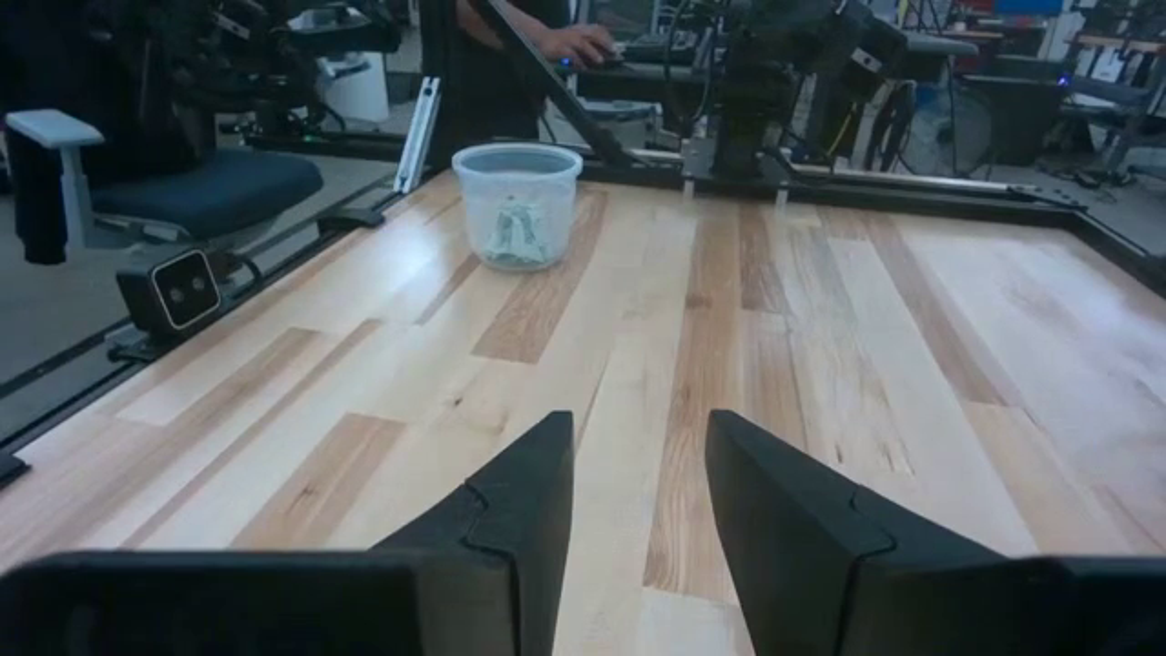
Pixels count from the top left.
(1) Judging by the image, how wide do you think the cup is in centimetres? Tell me briefly.
Solution: 8.7 centimetres, roughly.
(2) Compute the depth of the cup in camera coordinates. (Unit: centimetres) Tell me briefly.
Solution: The camera is 45.5 centimetres from the cup.
